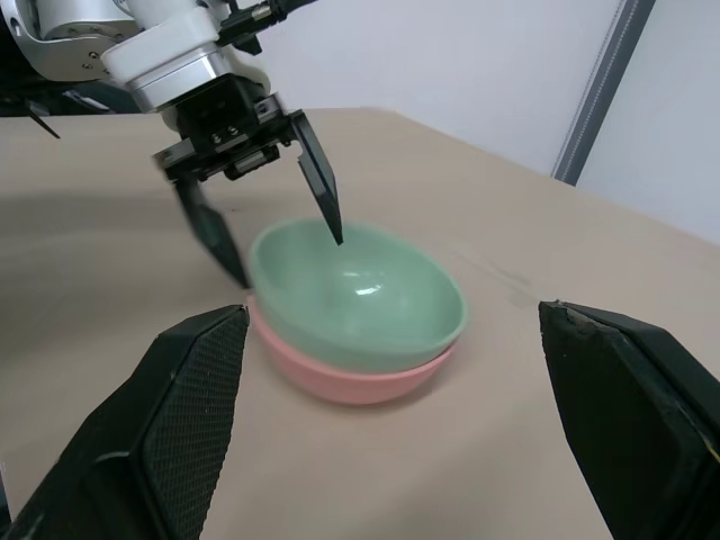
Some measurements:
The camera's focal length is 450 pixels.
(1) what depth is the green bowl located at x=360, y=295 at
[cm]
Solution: Roughly 31.8 centimeters from the viewpoint.
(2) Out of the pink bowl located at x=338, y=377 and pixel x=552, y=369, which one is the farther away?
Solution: Probably the pink bowl located at x=338, y=377.
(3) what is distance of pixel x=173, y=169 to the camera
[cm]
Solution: Pixel x=173, y=169 sits about 23.7 centimeters away.
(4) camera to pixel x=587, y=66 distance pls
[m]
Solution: The depth is 0.886 meters.
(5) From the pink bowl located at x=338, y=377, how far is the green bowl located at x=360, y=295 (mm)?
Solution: The distance is about 95 millimeters.
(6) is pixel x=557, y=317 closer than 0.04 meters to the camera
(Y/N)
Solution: N
